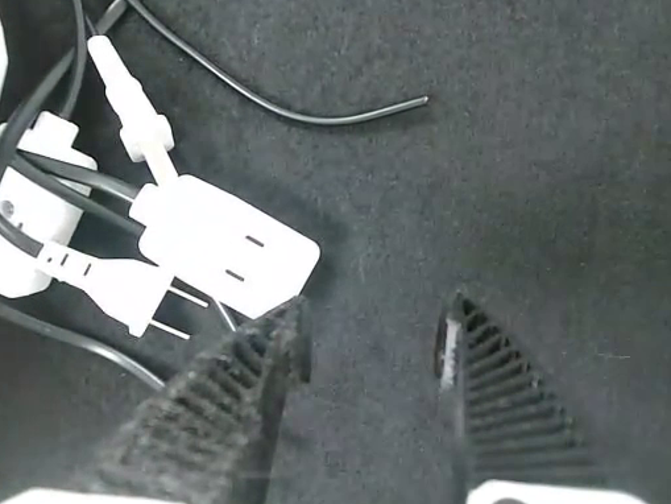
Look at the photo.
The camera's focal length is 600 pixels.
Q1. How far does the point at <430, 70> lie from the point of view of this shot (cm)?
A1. 19.5 cm

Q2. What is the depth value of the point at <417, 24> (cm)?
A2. 19.4 cm

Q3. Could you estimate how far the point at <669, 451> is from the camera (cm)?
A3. 20.2 cm

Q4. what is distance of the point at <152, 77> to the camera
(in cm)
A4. 19.6 cm

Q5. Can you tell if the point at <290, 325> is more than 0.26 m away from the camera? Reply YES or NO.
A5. NO

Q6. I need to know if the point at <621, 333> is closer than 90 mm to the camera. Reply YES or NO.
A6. NO

